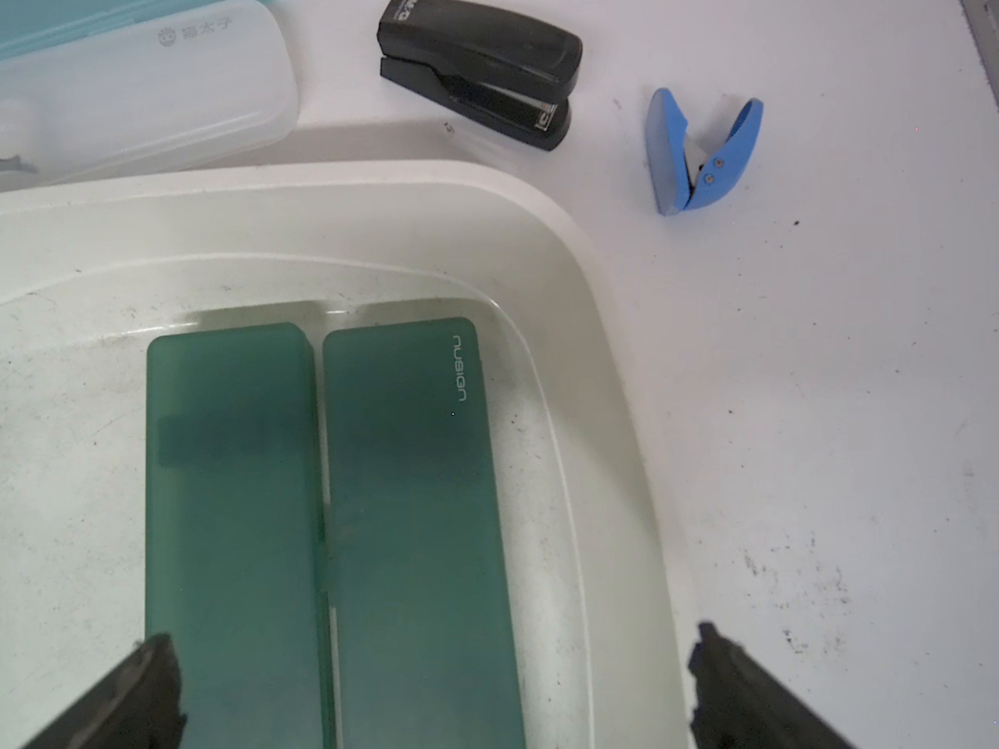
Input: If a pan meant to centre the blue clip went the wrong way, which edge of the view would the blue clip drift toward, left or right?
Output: Right
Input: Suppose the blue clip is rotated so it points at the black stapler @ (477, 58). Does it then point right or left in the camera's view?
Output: Left
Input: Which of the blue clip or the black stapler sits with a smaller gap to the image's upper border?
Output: The black stapler
